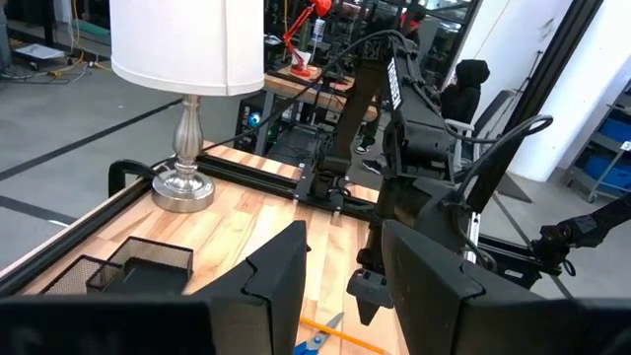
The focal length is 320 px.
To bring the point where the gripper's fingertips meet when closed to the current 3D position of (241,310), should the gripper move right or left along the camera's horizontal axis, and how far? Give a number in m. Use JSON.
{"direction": "left", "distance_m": 0.021}

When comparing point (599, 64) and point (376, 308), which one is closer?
point (376, 308)

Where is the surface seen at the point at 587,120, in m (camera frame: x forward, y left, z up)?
(4.622, -3.947, 0.883)

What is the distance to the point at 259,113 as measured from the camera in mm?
2729

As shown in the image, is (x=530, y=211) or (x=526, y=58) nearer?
(x=530, y=211)

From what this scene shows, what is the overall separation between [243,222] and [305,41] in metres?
2.222

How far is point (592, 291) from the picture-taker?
2662 mm

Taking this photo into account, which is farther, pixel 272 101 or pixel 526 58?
pixel 526 58

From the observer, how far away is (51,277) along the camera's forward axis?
0.452m

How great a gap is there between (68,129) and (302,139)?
6.361ft

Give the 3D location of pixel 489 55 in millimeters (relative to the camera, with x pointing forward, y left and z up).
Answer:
(4274, -2321, 1693)

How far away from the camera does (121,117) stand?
118.36 inches

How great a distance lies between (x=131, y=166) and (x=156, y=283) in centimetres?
31.1

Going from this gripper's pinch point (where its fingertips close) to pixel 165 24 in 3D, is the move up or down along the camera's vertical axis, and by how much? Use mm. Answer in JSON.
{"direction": "up", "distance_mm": 239}

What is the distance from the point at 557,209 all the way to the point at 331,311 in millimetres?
4680

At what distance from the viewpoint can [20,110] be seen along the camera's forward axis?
2613 mm

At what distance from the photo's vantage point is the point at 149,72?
0.468 metres

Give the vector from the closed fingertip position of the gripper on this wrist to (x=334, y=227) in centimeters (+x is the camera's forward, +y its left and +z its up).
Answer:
(65.3, -3.1, -9.1)

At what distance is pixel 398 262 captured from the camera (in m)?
0.088

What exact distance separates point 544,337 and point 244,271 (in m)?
0.053

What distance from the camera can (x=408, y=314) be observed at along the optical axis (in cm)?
8.3

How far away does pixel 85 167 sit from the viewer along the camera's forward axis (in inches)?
86.18

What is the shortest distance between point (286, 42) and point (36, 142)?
6.436 feet

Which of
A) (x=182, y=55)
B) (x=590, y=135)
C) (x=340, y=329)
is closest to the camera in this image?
(x=182, y=55)

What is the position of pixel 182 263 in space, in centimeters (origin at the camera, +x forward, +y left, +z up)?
(51.4, 21.8, -13.4)

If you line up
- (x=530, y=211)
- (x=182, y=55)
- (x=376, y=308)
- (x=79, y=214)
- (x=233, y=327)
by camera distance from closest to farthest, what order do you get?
(x=233, y=327)
(x=376, y=308)
(x=182, y=55)
(x=79, y=214)
(x=530, y=211)

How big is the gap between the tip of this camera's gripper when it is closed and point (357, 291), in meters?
0.284
